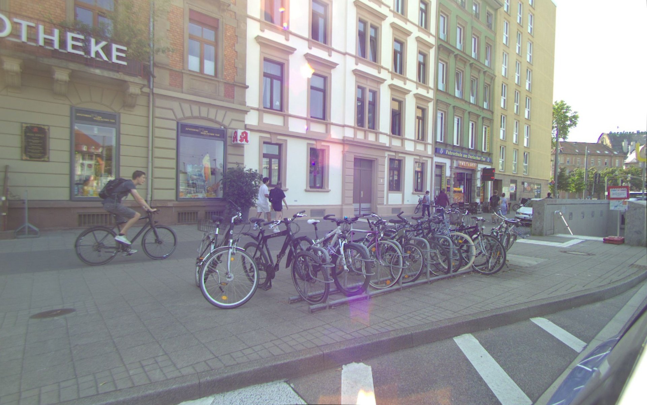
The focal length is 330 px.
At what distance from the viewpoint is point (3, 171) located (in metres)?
9.09

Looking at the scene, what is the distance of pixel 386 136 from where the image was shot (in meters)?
19.3

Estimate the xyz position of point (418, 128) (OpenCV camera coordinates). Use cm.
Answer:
(670, -452, 2257)

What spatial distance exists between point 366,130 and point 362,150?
1.08 m

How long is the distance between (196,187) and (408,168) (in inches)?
518

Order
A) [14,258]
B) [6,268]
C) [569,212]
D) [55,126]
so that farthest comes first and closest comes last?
[569,212] > [55,126] > [14,258] > [6,268]

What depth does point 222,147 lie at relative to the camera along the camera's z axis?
13.1 m

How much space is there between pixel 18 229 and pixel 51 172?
5.62 feet

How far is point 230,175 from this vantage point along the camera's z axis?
1212cm

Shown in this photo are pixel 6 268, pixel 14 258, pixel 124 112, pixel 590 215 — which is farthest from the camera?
pixel 590 215

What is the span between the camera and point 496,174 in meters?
28.9

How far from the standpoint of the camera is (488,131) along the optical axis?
2838 centimetres

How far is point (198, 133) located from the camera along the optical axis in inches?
488

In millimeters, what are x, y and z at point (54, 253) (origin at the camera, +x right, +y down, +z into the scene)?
(-5385, 1082, 6792)

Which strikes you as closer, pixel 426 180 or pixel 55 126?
pixel 55 126

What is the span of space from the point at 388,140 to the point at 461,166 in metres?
9.15

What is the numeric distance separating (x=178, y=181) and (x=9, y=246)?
5813 millimetres

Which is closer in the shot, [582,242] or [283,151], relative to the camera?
[582,242]

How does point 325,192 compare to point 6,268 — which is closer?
point 6,268

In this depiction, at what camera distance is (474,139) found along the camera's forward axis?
26.9 metres

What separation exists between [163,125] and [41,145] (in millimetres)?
3400

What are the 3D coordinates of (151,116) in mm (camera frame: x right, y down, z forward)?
(-5690, -2679, 11345)

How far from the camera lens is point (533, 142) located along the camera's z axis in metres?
34.3
